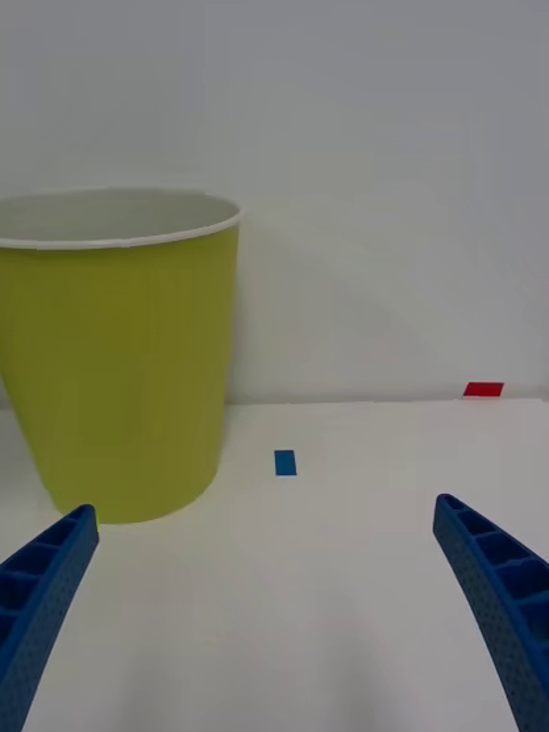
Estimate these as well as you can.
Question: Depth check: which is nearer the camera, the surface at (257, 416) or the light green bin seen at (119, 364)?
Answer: The light green bin seen at (119, 364)

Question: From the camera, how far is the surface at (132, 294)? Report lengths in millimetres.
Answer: 310 mm

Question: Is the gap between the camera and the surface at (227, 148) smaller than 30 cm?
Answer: Nope

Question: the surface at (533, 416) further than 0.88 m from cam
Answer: Nope

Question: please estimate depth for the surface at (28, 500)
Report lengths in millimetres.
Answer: 427 mm

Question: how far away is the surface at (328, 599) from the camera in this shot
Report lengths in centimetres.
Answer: 35.3 cm

